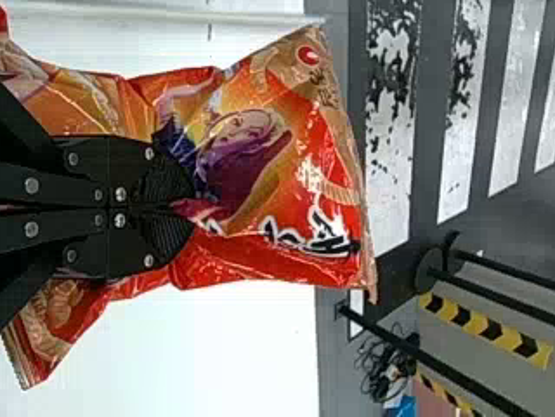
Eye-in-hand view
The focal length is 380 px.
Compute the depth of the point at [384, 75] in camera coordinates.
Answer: It's 172.9 centimeters away.
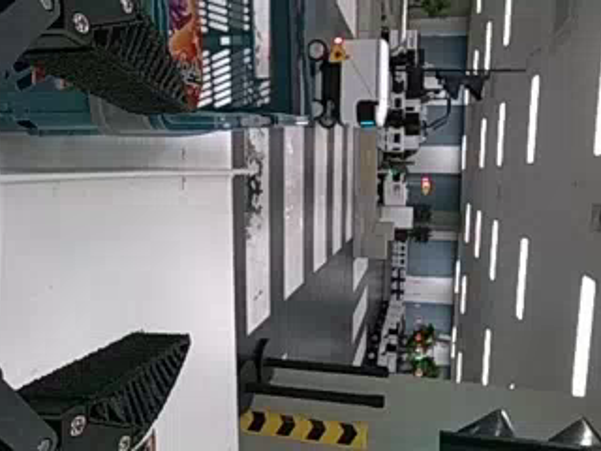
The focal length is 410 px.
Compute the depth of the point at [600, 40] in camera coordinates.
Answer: It's 363.9 centimeters away.
